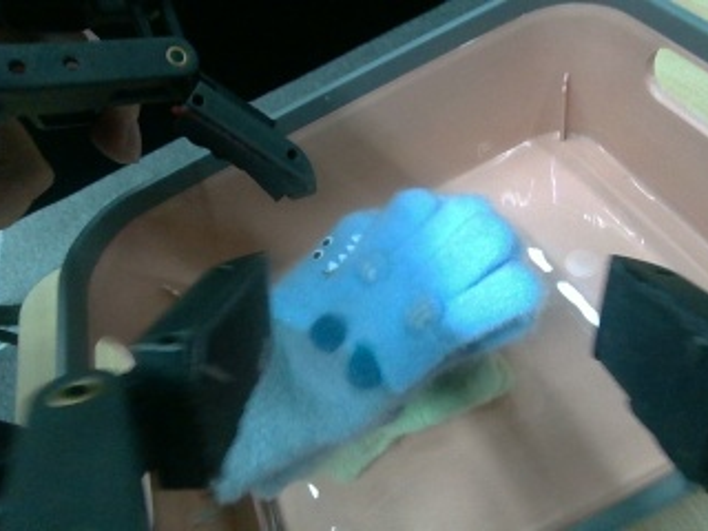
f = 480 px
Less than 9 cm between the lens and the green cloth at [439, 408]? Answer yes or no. No
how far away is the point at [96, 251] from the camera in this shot Approx. 21.8 cm
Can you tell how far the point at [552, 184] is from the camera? Approx. 25.1 cm
